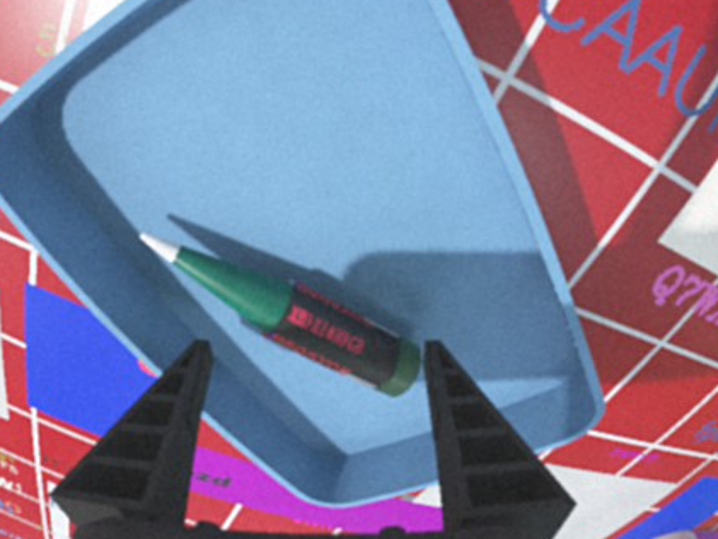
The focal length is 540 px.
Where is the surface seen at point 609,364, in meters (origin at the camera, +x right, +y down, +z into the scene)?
(0.093, 0.037, 0.185)

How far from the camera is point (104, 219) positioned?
0.145 meters

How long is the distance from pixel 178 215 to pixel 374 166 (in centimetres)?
5.7

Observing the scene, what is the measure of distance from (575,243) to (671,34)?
6.6 cm

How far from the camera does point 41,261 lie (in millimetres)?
160

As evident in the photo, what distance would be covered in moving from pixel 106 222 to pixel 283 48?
2.94 inches

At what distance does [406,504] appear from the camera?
24.6 centimetres

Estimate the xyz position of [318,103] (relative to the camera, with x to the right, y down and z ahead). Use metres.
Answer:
(-0.010, -0.040, 0.124)

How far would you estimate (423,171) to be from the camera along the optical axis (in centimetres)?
13.5

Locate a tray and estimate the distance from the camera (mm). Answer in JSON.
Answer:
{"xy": [302, 179], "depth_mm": 137}

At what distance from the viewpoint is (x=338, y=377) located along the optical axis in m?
0.183

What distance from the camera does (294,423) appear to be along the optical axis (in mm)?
201

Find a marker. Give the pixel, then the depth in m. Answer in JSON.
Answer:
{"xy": [304, 321], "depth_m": 0.145}

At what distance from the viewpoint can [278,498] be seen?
0.806ft

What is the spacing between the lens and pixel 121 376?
0.632 ft
